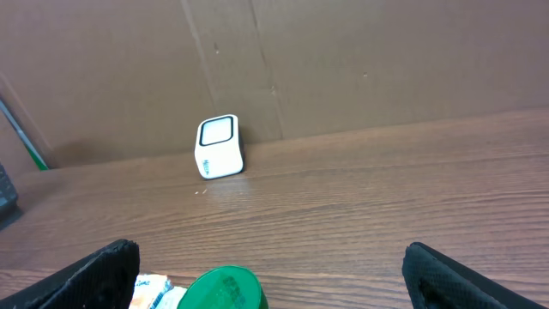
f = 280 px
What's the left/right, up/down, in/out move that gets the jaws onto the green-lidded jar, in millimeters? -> 34 millimeters to the left, 102 millimeters down, 70 millimeters forward
